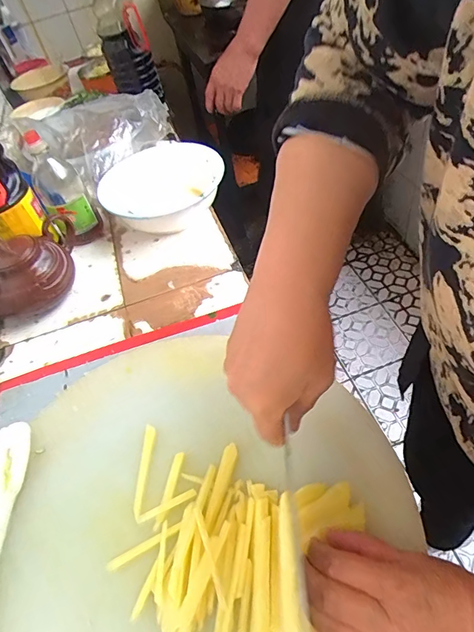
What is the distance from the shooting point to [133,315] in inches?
23.53

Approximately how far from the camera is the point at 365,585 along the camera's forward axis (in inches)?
10.50

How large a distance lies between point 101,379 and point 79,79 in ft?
3.532

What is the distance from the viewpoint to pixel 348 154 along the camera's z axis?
0.291 meters

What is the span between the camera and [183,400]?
44.6 cm

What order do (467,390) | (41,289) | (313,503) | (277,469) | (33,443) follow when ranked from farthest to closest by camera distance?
(41,289)
(33,443)
(277,469)
(313,503)
(467,390)

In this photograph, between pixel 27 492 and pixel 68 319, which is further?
pixel 68 319

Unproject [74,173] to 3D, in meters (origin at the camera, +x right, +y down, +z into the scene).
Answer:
(-0.270, -0.237, 0.677)

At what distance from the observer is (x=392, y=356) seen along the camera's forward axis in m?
1.380

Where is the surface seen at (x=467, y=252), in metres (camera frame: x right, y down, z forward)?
(0.123, -0.034, 0.217)

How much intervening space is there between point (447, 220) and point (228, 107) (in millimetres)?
836

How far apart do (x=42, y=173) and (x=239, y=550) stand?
23.56 inches

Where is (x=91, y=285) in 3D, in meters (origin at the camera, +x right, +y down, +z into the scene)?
(-0.230, -0.049, 0.646)

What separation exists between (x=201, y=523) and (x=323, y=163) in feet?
1.007

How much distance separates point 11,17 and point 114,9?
587 mm

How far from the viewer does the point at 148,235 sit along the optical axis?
0.709 metres

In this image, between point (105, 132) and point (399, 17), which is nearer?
point (399, 17)

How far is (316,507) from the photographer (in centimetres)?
34.6

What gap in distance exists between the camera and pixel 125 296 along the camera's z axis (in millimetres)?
623

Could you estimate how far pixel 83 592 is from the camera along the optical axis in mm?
348

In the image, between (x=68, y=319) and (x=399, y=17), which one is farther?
(x=68, y=319)

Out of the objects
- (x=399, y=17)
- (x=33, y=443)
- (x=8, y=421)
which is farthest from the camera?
(x=8, y=421)

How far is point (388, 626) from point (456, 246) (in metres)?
0.236
